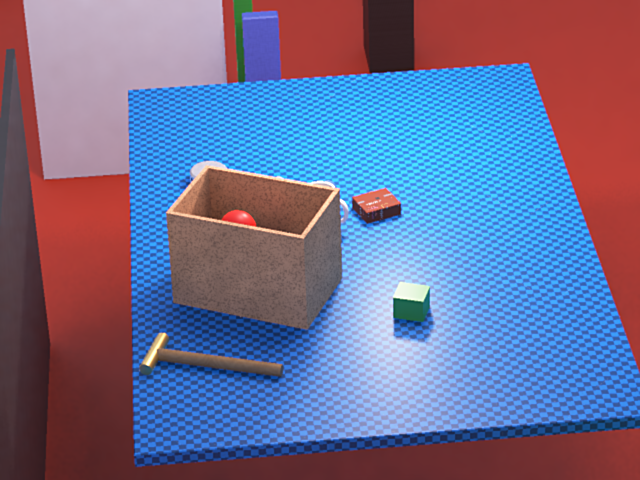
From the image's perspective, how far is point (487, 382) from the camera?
414.1 cm

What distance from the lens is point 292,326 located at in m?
4.321

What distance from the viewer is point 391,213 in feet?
15.281

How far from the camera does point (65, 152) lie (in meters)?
6.256

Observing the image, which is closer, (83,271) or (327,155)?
(327,155)

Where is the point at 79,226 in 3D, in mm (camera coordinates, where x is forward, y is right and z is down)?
(6078, -688, -39)

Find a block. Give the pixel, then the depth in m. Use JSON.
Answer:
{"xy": [411, 302], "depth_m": 4.303}

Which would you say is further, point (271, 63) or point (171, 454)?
point (271, 63)

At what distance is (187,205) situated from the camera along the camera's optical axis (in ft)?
14.319

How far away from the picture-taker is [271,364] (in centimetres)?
417.0

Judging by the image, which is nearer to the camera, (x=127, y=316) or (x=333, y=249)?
(x=333, y=249)

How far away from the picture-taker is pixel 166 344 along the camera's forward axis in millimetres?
4260

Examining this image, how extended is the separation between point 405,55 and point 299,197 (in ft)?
8.075

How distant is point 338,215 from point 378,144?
0.598 m

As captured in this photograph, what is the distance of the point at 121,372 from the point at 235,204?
1.146m

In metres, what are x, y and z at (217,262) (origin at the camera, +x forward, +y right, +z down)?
(4.307, -0.208, 0.046)

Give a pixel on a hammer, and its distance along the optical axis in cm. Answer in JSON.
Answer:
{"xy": [203, 360], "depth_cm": 419.7}

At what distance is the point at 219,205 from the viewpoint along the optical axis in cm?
447.6

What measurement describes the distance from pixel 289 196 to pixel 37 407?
101.7 centimetres
